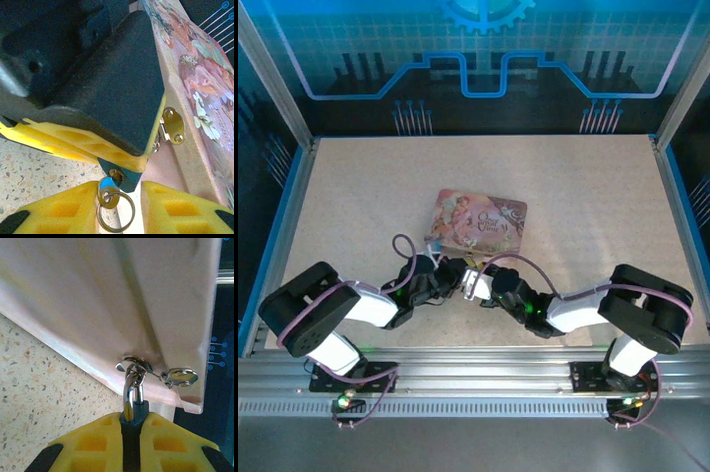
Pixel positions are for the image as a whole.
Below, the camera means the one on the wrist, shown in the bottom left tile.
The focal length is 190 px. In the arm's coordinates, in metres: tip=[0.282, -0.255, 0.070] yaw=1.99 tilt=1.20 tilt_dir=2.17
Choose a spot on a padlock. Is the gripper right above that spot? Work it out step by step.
Padlock: at (137, 394)
Where the gripper would land: (41, 399)
Offset right in the image ≈ 0.000 m
Offset up in the image ≈ 0.017 m
Image right, in the arm's axes = (cos(yaw), sin(yaw)) = (cos(1.99), sin(1.99)) = (-0.407, 0.913)
Image up, in the arm's axes = (-sin(yaw), cos(yaw)) = (-0.913, -0.407)
Move = offset right × image right + offset up × image up = 0.000 × (-0.407, 0.913) + 0.017 × (-0.913, -0.407) = (-0.016, -0.007) m
Goal = tip + move = (0.282, -0.255) + (-0.016, -0.007) = (0.266, -0.262) m
Length of the move = √((-0.016)² + (-0.007)²) = 0.017 m
Lined up (within 0.02 m)? 0.017 < 0.02, so yes
